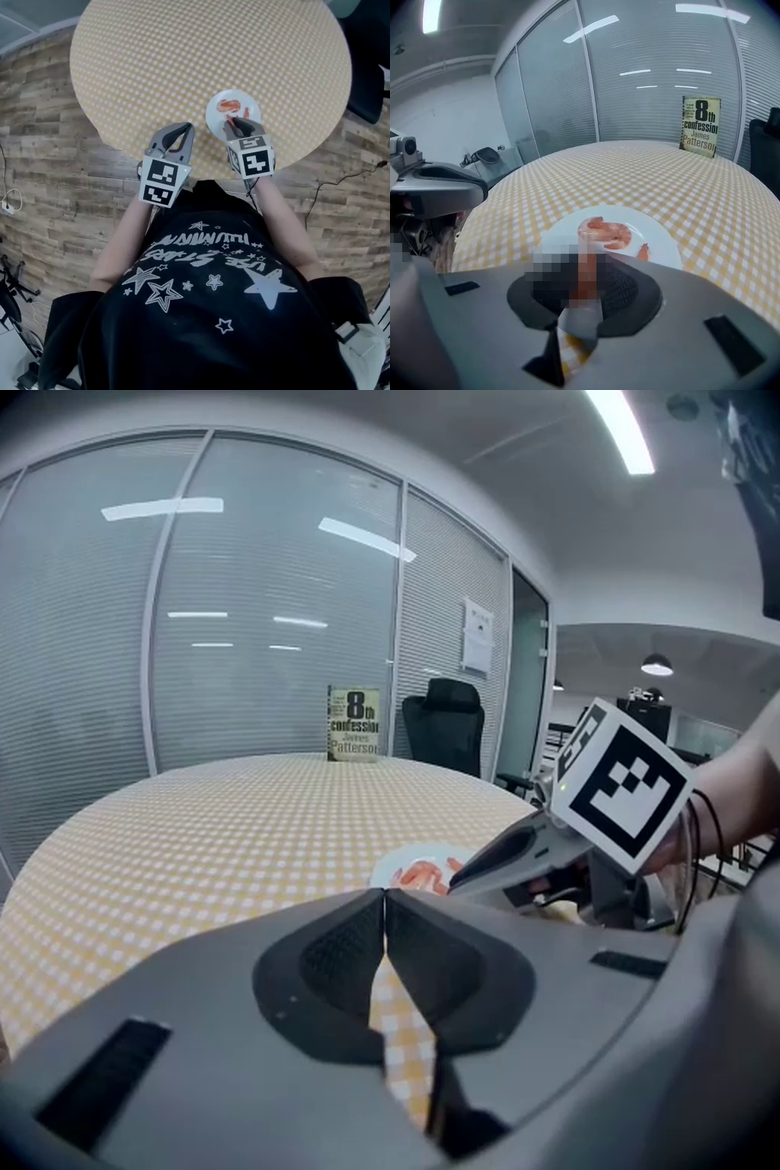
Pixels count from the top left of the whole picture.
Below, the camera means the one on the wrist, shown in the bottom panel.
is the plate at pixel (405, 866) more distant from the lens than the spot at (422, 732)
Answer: No.
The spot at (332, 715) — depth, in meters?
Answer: 0.709
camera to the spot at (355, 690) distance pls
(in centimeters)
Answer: 69.5
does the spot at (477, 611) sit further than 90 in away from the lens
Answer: No.
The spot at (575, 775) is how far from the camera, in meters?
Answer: 0.108
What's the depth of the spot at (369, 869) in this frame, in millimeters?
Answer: 253
